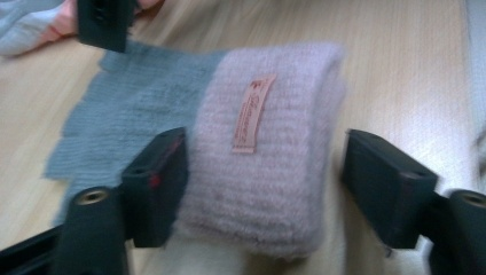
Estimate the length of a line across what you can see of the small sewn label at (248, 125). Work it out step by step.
Physical size ~ 3.1 cm
Edges: (241, 152), (262, 77)
Size in the image = sqrt((262 - 241)**2 + (152 - 77)**2) = 78 px
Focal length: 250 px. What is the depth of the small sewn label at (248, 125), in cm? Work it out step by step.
Depth = focal length * physical size / size in the image = 250 * 3.1 / 78 = 9.9 cm
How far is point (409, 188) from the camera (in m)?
0.062
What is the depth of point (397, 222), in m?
0.067
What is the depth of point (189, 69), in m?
0.143
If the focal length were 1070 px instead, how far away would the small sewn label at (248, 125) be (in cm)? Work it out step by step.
Depth = focal length * physical size / size in the image = 1070 * 3.1 / 78 = 42.5 cm
